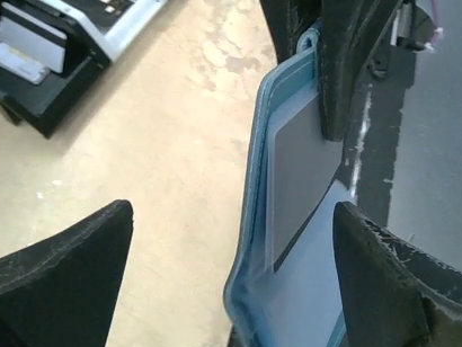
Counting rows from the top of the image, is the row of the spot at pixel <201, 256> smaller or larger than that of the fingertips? larger
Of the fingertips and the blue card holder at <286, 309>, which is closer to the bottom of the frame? the blue card holder at <286, 309>
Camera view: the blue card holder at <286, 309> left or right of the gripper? right
